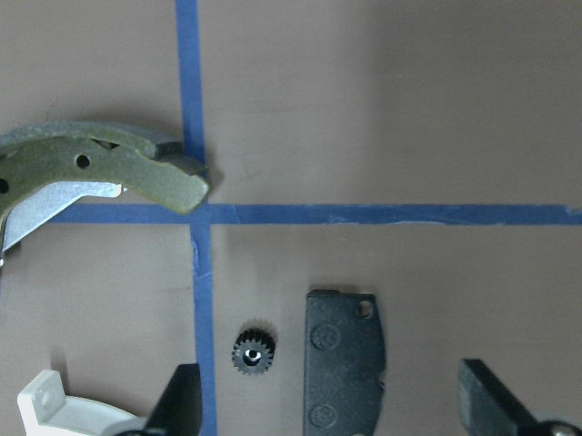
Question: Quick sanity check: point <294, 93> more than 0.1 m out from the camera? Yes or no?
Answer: yes

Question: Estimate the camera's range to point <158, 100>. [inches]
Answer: Around 7.7 in.

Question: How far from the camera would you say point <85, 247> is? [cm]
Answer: Around 21.5 cm.

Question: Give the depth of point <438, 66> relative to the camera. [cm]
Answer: 18.6 cm.

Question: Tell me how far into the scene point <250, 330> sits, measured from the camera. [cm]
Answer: 21.9 cm or so.

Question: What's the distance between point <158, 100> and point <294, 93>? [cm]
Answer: 6.3 cm

